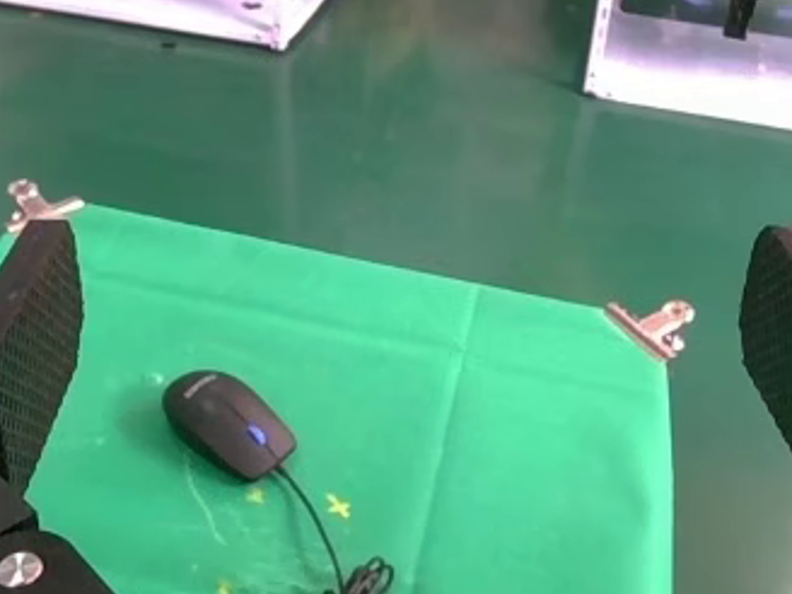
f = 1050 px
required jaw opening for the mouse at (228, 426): 5.3 cm
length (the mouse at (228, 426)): 9.3 cm
